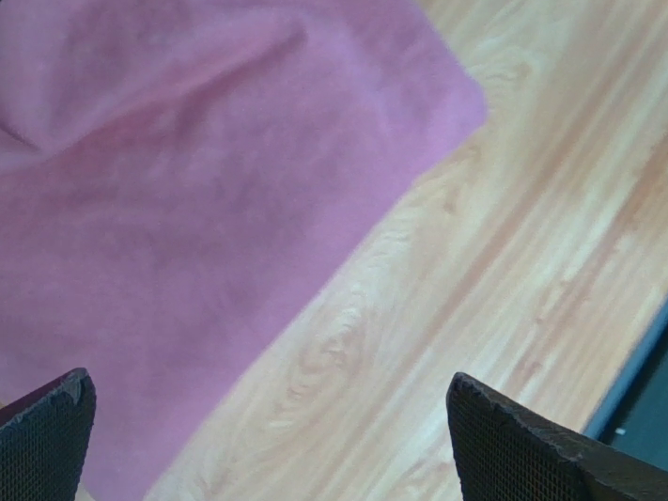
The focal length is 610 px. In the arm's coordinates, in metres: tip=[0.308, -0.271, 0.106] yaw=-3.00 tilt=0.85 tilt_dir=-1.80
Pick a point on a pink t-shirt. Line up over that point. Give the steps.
Pink t-shirt: pixel (128, 181)
Where the gripper would land: (178, 339)
Error right in the picture ≈ -0.018 m
Error up in the picture ≈ 0.058 m
Picture right, in the arm's axes = (cos(yaw), sin(yaw)) = (cos(-3.00), sin(-3.00)) = (-0.990, -0.141)
Picture up, in the arm's axes = (-sin(yaw), cos(yaw)) = (0.141, -0.990)
Move = error right * picture right + error up * picture up = -0.018 * (-0.990, -0.141) + 0.058 * (0.141, -0.990) = (0.026, -0.055) m
Target = tip + move = (0.308, -0.271) + (0.026, -0.055) = (0.334, -0.326) m
Length of the move = sqrt(0.026^2 + (-0.055)^2) = 0.061 m
Lined up before the move (within 0.02 m)? 0.061 >= 0.02, so no
